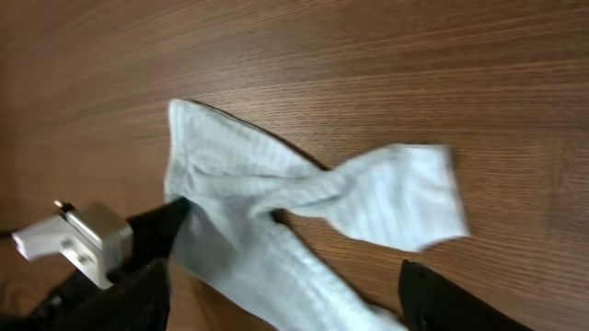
How far do I need to slide sideways to line up with the striped cloth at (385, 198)?
1. 7.0 centimeters to the left
2. 7.0 centimeters to the right
=> 2.
Say the depth of the striped cloth.
1. 22.8 centimeters
2. 14.8 centimeters
=> 1.
